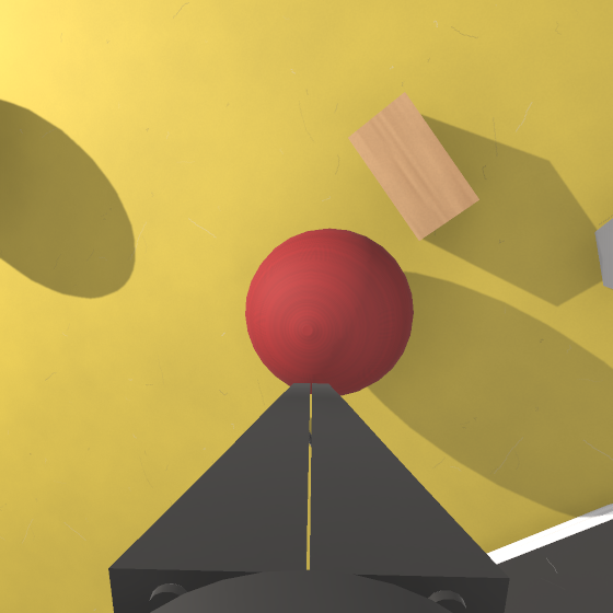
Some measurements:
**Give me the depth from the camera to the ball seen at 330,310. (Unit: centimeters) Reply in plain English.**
By my estimate, the ball seen at 330,310 is 15.5 cm from the camera.

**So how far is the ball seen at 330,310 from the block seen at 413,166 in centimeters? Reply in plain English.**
Going straight from the ball seen at 330,310 to the block seen at 413,166 covers 6.6 cm.

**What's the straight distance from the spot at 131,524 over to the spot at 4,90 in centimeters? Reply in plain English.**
The 3D distance between the spot at 131,524 and the spot at 4,90 comes to 25.3 cm.

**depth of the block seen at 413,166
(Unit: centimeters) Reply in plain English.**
Along the camera's viewing axis, the block seen at 413,166 is 17.5 cm out.

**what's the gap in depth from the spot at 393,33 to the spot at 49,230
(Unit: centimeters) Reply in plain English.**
The additional distance from the camera to the spot at 49,230, beyond the spot at 393,33, is 6.1 cm.

